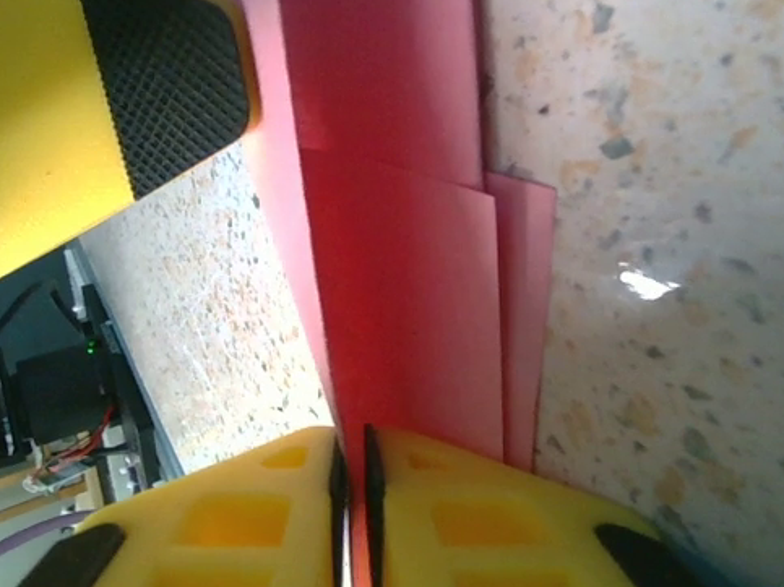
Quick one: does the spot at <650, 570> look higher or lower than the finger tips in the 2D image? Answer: Lower.
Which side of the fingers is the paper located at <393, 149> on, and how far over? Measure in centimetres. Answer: Right by 0.4 cm.
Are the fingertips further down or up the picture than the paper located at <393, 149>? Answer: Down.
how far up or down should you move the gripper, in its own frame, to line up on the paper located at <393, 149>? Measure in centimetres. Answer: Up by 4.7 cm.
